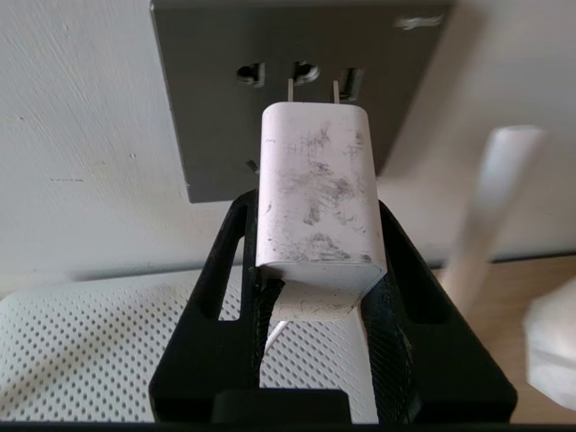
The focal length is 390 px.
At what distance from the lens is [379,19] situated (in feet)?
0.388

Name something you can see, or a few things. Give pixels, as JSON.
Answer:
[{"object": "wall socket", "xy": [298, 96]}]

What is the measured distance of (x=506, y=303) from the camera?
283 millimetres

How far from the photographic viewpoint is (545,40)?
145mm

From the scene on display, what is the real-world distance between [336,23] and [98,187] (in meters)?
0.125

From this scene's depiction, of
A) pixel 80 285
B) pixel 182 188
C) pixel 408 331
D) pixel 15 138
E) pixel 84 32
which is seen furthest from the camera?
pixel 80 285

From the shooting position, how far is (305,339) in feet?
0.691

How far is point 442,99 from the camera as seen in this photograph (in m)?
0.161

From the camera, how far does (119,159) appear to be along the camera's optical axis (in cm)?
16.3

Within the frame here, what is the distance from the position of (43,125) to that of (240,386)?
13.0 centimetres

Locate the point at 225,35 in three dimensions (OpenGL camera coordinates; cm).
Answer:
(-1.8, 5.3, -11.5)

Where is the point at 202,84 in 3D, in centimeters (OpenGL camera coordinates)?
(-2.8, 4.3, -12.7)

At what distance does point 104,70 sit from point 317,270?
9.9cm

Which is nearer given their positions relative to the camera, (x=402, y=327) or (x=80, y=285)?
(x=402, y=327)

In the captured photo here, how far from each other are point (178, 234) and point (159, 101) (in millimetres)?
91

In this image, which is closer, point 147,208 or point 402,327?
point 402,327

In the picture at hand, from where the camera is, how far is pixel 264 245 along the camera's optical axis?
0.091m

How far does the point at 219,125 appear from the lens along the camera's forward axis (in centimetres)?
14.2
